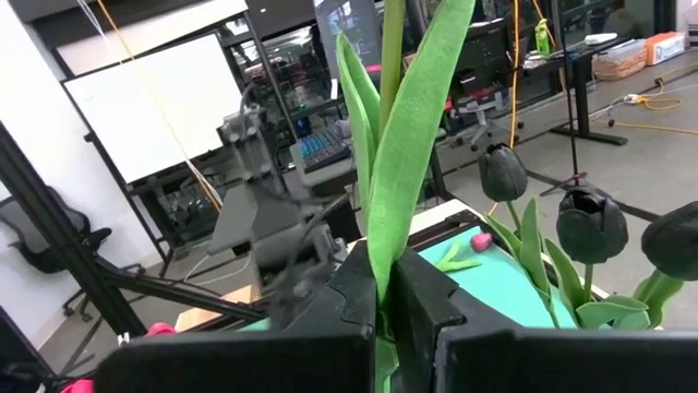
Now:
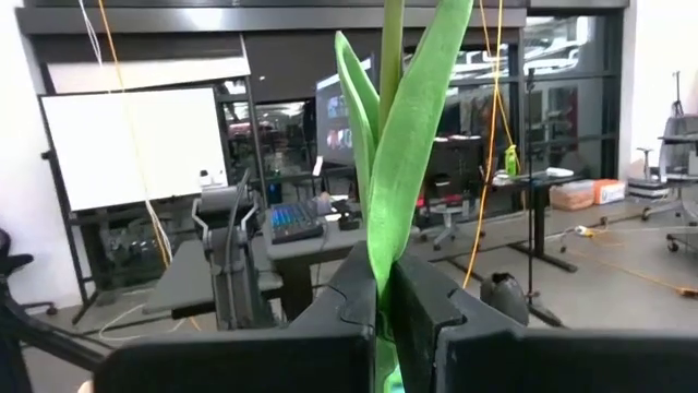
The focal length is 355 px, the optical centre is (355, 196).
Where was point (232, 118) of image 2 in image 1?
[244, 61]
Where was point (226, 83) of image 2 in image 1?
[227, 25]
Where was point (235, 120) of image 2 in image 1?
[247, 63]
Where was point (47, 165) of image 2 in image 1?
[92, 146]
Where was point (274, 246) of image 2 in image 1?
[307, 175]
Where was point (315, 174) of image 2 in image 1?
[334, 97]
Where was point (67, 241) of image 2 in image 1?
[132, 211]
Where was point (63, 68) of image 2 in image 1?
[71, 47]
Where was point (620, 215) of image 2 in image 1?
[678, 72]
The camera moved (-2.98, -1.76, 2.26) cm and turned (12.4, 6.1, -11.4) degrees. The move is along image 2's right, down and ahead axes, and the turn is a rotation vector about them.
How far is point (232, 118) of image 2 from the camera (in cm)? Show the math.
In image 1: (244, 61)
Lens distortion: small
Corrected for the turn = (244, 61) rotated by (-12.4, -6.1, 11.4) degrees = (231, 118)
Parallax in x = 231 − 232 = -1 px, too small to triangulate
Depth by eye ≈ 334.7 cm
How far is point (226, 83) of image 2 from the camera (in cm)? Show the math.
In image 1: (227, 25)
Lens distortion: small
Corrected for the turn = (227, 25) rotated by (-12.4, -6.1, 11.4) degrees = (223, 83)
Parallax in x = 223 − 226 = -3 px, too small to triangulate
Depth by eye ≈ 327.7 cm
